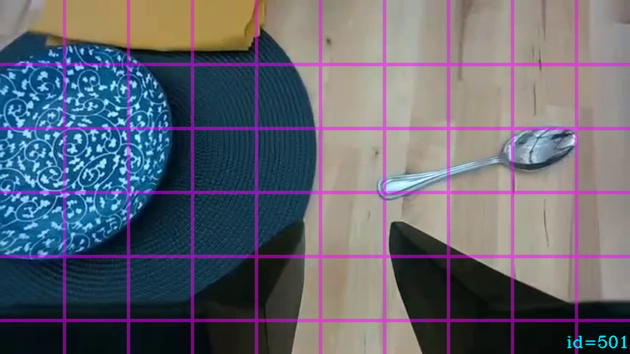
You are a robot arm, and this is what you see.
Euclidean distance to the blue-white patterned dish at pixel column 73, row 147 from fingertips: 324 millimetres
